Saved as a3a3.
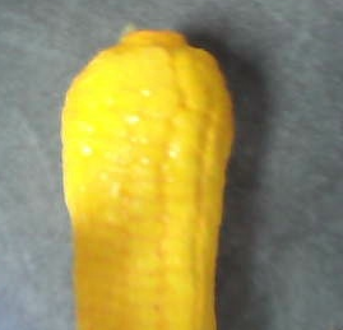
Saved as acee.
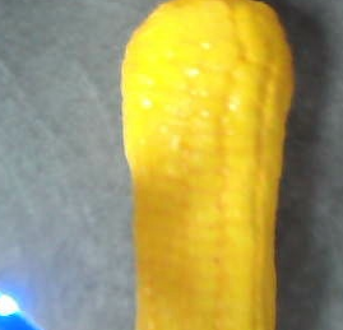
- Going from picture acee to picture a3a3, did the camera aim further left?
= no
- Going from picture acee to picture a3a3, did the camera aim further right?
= yes
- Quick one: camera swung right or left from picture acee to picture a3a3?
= right
